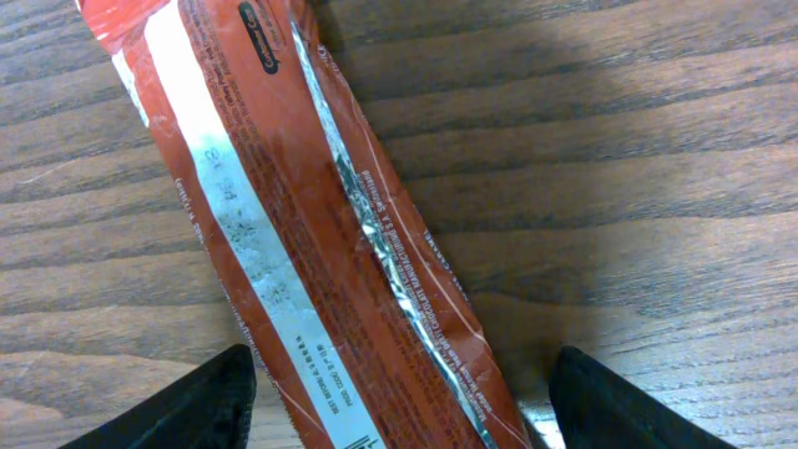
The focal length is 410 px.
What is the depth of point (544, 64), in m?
0.090
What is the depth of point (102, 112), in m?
0.107
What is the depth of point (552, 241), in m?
0.094
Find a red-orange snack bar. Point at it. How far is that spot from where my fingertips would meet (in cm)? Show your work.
Where the fingertips would meet: pixel (397, 368), depth ≈ 9.5 cm
Red-orange snack bar: pixel (362, 326), depth ≈ 8.3 cm
Forward = object depth − fingertip depth = 8.3 − 9.5 = -1.2 cm
Right of the fingertips ≈ -0.7 cm
Down from the fingertips ≈ -1.3 cm
Total distance = √(forward² + right² + down²) = √((-1.2)² + (-0.7)² + (-1.3)²) = 1.9 cm
